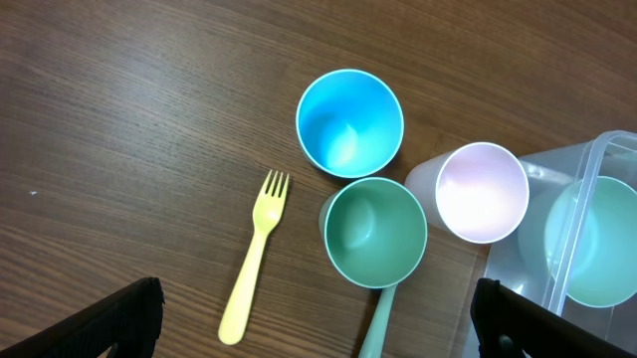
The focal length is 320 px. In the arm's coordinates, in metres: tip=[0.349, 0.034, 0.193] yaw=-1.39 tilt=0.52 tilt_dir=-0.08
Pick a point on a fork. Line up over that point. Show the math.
Fork: pixel (271, 199)
Where the gripper would land: (286, 225)
Error right in the image ≈ -0.014 m
Error up in the image ≈ 0.024 m
Image right, in the arm's axes = (cos(yaw), sin(yaw)) = (cos(-1.39), sin(-1.39)) = (0.180, -0.984)
Image up, in the arm's axes = (-sin(yaw), cos(yaw)) = (0.984, 0.180)
Move = error right × image right + error up × image up = -0.014 × (0.180, -0.984) + 0.024 × (0.984, 0.180) = (0.021, 0.018) m
New position = tip + move = (0.349, 0.034) + (0.021, 0.018) = (0.370, 0.052) m
Length of the move = √(0.021² + 0.018²) = 0.028 m
Already lined up (within 0.02 m)? 0.028 ≥ 0.02, so no
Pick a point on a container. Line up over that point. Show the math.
Container: pixel (564, 168)
Where the gripper would land: (286, 225)
Error right in the image ≈ 0.223 m
Error up in the image ≈ 0.051 m
Image right, in the arm's axes = (cos(yaw), sin(yaw)) = (cos(-1.39), sin(-1.39)) = (0.180, -0.984)
Image up, in the arm's axes = (-sin(yaw), cos(yaw)) = (0.984, 0.180)
Move = error right × image right + error up × image up = 0.223 × (0.180, -0.984) + 0.051 × (0.984, 0.180) = (0.090, -0.210) m
New position = tip + move = (0.349, 0.034) + (0.090, -0.210) = (0.439, -0.176) m
Length of the move = √(0.090² + (-0.210)²) = 0.228 m
Already lined up (within 0.02 m)? 0.228 ≥ 0.02, so no
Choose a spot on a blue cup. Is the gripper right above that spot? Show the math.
Blue cup: pixel (350, 123)
Where the gripper would land: (286, 225)
Error right in the image ≈ 0.059 m
Error up in the image ≈ 0.095 m
Image right, in the arm's axes = (cos(yaw), sin(yaw)) = (cos(-1.39), sin(-1.39)) = (0.180, -0.984)
Image up, in the arm's axes = (-sin(yaw), cos(yaw)) = (0.984, 0.180)
Move = error right × image right + error up × image up = 0.059 × (0.180, -0.984) + 0.095 × (0.984, 0.180) = (0.104, -0.041) m
New position = tip + move = (0.349, 0.034) + (0.104, -0.041) = (0.453, -0.007) m
Length of the move = √(0.104² + (-0.041)²) = 0.112 m
Lined up (within 0.02 m)? 0.112 ≥ 0.02, so no
